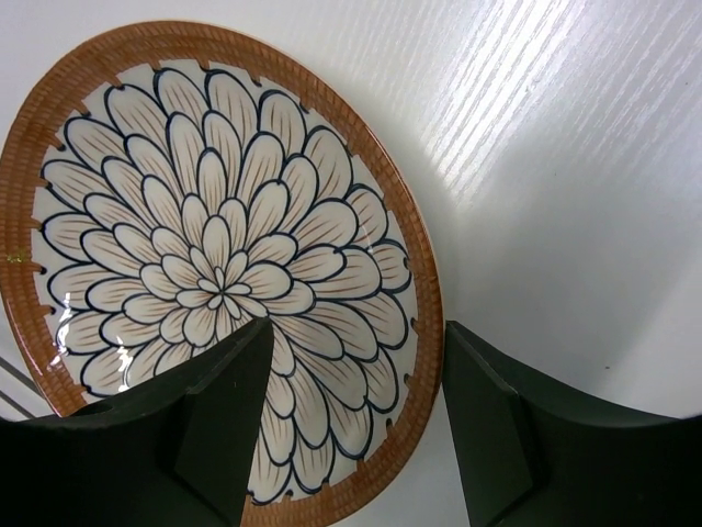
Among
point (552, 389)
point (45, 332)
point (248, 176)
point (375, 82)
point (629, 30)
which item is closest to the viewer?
point (552, 389)

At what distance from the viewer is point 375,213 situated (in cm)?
16.8

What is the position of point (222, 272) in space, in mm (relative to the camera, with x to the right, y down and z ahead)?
(-63, 2, 200)

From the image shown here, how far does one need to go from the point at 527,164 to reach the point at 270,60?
10.0 cm

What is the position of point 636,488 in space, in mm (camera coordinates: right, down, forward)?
(32, 25, 49)

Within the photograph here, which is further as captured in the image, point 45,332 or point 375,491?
point 45,332

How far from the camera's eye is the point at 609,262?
0.486 feet

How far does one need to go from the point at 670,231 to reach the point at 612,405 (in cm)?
9.2

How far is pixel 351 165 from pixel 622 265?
0.103 meters

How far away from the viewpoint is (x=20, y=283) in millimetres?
235

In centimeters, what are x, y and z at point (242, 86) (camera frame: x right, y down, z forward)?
(-4.6, -7.3, 17.2)

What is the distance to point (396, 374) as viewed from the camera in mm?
179

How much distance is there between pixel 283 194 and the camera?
0.595ft

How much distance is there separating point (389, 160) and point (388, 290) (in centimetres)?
5.1

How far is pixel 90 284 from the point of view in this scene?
0.231 metres

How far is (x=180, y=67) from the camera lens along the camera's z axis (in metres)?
0.176

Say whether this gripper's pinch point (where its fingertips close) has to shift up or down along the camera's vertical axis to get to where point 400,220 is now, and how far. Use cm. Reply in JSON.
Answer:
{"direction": "up", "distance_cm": 4.0}

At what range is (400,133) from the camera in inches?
6.33

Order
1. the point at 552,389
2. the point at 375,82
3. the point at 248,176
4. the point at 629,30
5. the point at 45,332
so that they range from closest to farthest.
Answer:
1. the point at 552,389
2. the point at 629,30
3. the point at 375,82
4. the point at 248,176
5. the point at 45,332

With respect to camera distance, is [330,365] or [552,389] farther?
[330,365]

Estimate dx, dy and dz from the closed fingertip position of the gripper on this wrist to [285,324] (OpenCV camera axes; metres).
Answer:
(-0.030, 0.004, 0.046)

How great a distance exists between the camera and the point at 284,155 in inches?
6.96

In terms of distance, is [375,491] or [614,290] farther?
[375,491]

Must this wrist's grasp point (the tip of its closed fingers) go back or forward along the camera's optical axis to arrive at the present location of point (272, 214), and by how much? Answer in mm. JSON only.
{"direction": "forward", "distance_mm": 36}

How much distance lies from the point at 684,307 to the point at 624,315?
0.059ft

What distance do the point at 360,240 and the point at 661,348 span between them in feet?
0.377

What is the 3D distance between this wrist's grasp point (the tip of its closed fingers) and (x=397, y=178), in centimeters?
5.8
